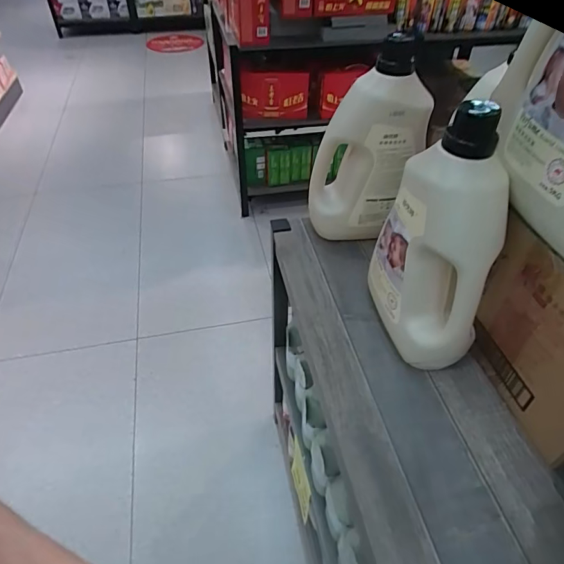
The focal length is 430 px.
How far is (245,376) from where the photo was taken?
63.46 inches

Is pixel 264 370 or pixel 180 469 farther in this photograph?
pixel 264 370

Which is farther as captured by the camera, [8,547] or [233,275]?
[233,275]

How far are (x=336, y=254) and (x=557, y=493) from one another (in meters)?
0.502

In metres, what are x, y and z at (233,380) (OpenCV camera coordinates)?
(-0.181, 0.367, 1.604)

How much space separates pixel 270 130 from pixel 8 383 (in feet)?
4.748

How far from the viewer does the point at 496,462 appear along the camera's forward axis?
562 mm

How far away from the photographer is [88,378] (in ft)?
5.203

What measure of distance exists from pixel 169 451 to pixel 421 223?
1.207 metres

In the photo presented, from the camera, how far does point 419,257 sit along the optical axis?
0.571 m

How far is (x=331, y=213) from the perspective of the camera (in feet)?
2.747

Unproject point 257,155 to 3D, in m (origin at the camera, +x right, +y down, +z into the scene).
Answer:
(-0.116, -0.610, 2.071)

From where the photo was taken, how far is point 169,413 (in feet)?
4.976

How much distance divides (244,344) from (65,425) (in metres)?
0.686

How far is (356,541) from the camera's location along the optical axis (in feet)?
2.285

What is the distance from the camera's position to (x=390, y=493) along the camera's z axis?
53.3 centimetres

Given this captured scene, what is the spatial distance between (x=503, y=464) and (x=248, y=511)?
0.920 meters

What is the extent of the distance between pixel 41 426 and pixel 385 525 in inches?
54.71

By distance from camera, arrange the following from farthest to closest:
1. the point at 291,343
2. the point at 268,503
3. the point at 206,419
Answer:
the point at 206,419 → the point at 268,503 → the point at 291,343

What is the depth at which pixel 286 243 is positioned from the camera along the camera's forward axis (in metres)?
0.881

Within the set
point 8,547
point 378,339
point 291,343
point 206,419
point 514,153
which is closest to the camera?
point 8,547

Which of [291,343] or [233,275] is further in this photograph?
[233,275]

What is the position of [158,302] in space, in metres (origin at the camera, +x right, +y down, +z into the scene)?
(-0.526, 0.087, 1.840)
